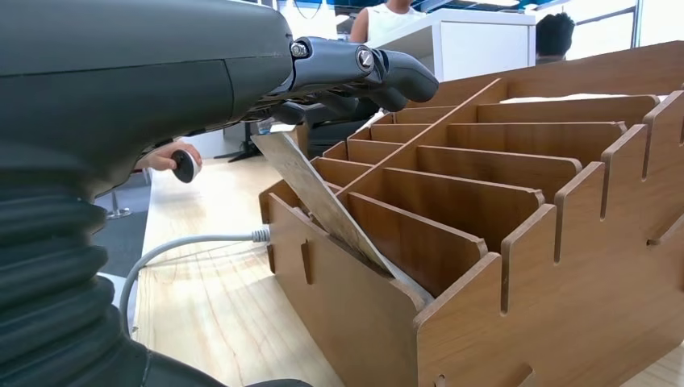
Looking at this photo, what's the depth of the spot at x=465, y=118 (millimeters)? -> 206
